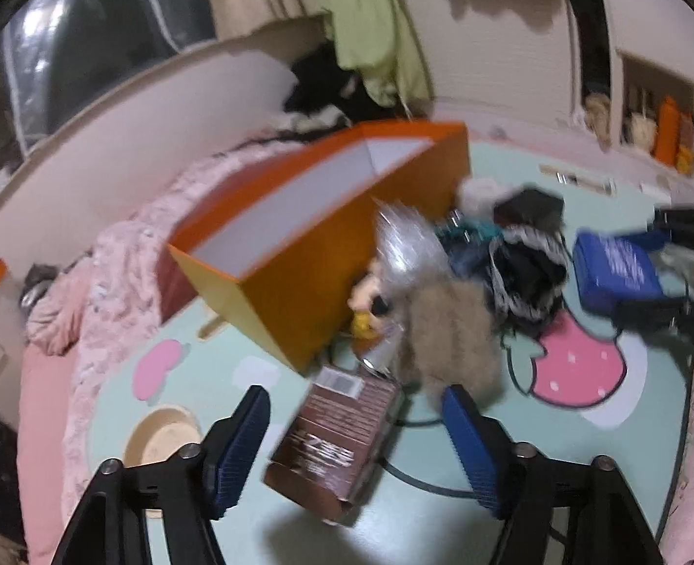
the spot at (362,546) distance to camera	8.9 cm
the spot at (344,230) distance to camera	15.4 cm
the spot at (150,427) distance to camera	16.1 cm
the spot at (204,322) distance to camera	22.7 cm
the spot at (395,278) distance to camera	13.0 cm
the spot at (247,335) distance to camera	19.7 cm
